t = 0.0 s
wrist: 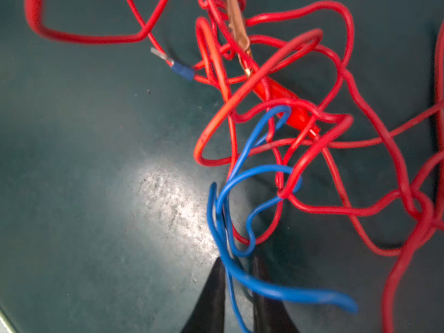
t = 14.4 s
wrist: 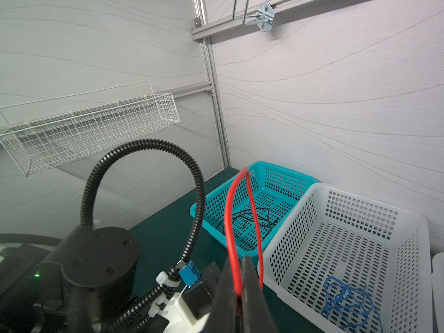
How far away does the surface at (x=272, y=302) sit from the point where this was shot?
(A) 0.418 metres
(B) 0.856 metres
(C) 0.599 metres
(A) 0.418 metres
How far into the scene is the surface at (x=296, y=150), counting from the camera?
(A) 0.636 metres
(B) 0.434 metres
(A) 0.636 metres
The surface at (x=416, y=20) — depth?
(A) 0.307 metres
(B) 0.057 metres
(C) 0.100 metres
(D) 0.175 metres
(A) 0.307 metres
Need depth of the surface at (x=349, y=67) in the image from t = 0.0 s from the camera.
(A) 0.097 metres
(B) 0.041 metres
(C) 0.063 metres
(A) 0.097 metres
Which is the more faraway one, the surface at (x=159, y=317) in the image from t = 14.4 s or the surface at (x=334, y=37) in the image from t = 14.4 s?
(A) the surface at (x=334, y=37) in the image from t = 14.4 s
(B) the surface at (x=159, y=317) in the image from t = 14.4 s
(A) the surface at (x=334, y=37) in the image from t = 14.4 s
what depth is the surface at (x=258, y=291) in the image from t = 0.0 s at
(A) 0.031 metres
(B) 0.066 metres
(B) 0.066 metres
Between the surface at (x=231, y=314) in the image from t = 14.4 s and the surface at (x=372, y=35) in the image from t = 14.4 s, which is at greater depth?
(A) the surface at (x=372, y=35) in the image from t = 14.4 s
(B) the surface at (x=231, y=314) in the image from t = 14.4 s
(A) the surface at (x=372, y=35) in the image from t = 14.4 s
